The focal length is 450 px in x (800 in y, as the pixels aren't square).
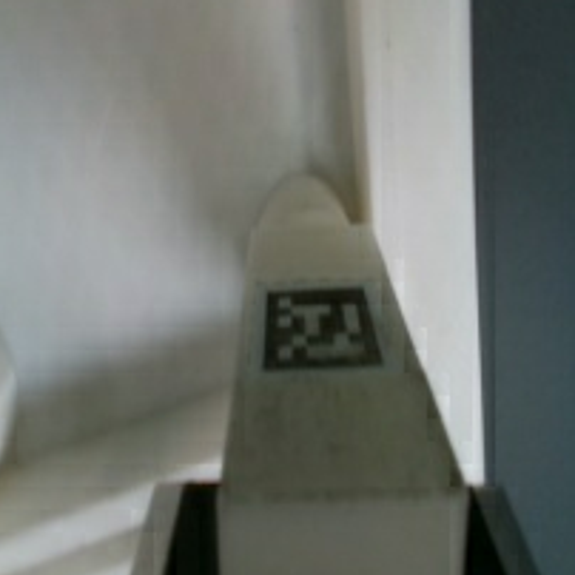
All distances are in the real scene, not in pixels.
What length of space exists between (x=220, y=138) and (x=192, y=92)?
0.44 inches

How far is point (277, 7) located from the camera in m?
0.132

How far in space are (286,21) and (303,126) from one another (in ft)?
0.059

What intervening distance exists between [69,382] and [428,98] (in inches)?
4.86

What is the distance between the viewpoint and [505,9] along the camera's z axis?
137 mm

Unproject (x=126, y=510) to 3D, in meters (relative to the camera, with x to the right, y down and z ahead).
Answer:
(-0.049, 0.038, 0.138)

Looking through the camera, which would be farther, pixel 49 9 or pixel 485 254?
pixel 485 254

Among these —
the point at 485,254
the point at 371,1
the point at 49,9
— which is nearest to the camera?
the point at 371,1

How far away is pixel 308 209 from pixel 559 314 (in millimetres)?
92

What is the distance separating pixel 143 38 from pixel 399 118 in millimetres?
75

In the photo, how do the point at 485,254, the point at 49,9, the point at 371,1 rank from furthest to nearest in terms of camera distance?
the point at 485,254
the point at 49,9
the point at 371,1

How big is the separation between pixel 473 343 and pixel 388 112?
0.146ft

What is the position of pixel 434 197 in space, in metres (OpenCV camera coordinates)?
(0.038, -0.013, 0.117)

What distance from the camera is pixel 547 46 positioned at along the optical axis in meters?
0.139

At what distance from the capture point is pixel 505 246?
150mm

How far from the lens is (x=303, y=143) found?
13.9cm

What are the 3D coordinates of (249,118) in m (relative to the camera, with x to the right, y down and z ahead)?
(-0.012, -0.029, 0.138)

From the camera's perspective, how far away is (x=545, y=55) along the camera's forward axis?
5.50 inches

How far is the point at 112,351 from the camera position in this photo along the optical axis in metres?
0.150

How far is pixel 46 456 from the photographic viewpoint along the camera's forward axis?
6.15 inches

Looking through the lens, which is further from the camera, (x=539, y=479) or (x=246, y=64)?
(x=539, y=479)

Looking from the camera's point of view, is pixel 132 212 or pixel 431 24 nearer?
pixel 431 24

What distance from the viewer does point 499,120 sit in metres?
0.143
